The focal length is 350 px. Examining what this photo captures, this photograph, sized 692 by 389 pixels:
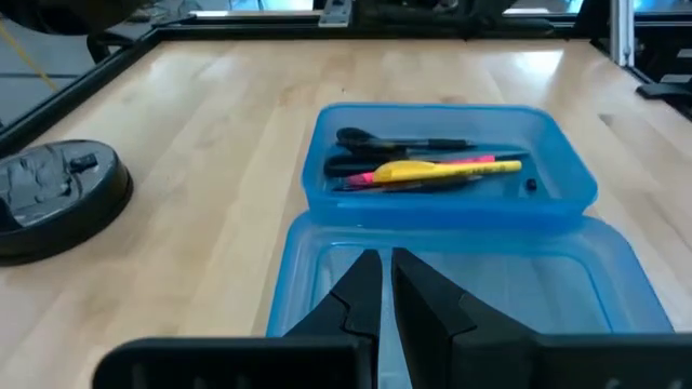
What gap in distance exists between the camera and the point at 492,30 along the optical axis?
58.7cm

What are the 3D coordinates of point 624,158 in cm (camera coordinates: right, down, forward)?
(27.3, -4.0, 34.3)

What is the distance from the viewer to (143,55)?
1.917 ft

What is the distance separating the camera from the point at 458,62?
52.7 cm

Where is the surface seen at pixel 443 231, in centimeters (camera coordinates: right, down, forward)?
(7.4, 2.6, 27.5)

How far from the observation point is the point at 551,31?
22.87 inches

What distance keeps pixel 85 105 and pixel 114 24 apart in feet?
0.683

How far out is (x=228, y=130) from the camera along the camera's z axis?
40.3 cm

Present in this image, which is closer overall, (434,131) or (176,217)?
(176,217)

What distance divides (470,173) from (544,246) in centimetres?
9.0

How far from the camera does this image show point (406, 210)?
269 millimetres

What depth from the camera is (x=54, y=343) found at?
224 mm

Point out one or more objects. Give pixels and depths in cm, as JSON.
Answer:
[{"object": "dark pen", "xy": [404, 145], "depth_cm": 34.7}, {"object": "yellow marker", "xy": [434, 171], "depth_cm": 31.3}]

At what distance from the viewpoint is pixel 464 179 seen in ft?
1.051

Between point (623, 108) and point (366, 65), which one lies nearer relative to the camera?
point (623, 108)

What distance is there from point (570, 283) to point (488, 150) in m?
0.153

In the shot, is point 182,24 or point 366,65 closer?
point 366,65

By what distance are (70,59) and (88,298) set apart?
354.6 cm
